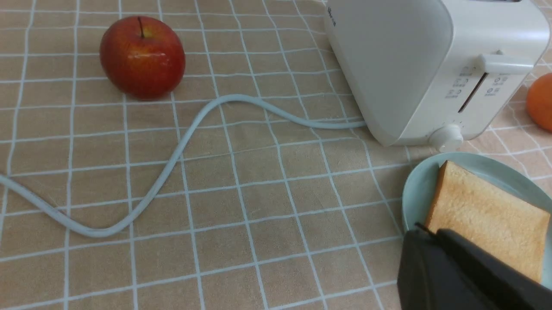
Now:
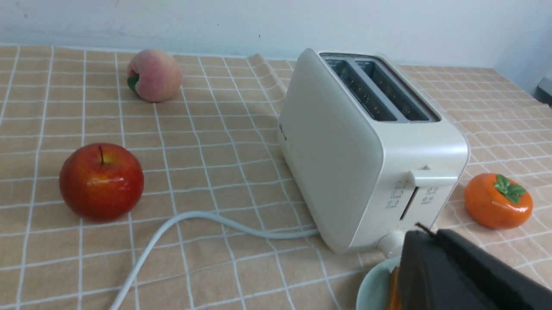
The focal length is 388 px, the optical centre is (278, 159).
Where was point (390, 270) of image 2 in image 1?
[439, 164]
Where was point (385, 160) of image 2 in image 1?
[454, 41]
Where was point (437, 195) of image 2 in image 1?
[504, 87]
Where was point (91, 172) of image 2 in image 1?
[131, 44]
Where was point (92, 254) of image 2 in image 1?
[138, 130]
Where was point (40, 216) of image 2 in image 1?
[84, 91]
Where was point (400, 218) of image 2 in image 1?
[459, 111]
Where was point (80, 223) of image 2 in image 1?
[123, 99]
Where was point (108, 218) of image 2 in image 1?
[152, 96]
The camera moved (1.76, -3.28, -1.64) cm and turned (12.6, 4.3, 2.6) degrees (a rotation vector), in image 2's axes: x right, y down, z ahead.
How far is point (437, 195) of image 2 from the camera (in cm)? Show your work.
Same point in image 1: (504, 87)
Lens distortion: small
With the camera's turn undone = (504, 87) rotated by (-12.6, -4.3, -2.6) degrees = (461, 165)
Parallax in y = 165 - 195 = -30 px
Pixels from centre = 165 - 159 = 6 px
Depth = (focal length * move down - pixels from centre * move ahead) / parallax = (388 * (-3.28) - 6 * (-1.64)) / (-30) = (-1272.64 - (-9.84)) / (-30) = -1262.8 / (-30) = 42.1 cm
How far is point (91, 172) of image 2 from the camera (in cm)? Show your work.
Same point in image 1: (131, 44)
Lens distortion: small
With the camera's turn undone = (131, 44) rotated by (-12.6, -4.3, -2.6) degrees = (100, 138)
Parallax in y = 138 - 172 = -34 px
Pixels from centre = 138 - 159 = -21 px
Depth = (focal length * move down - pixels from centre * move ahead) / parallax = (388 * (-3.28) - (-21) * (-1.64)) / (-34) = (-1272.64 - 34.44) / (-34) = -1307.08 / (-34) = 38.4 cm
